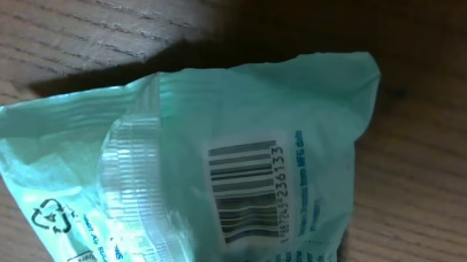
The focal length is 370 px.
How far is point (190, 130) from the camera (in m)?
0.08
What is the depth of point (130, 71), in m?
0.09
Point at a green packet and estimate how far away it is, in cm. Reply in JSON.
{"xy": [177, 172], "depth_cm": 7.9}
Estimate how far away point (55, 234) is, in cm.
9.2
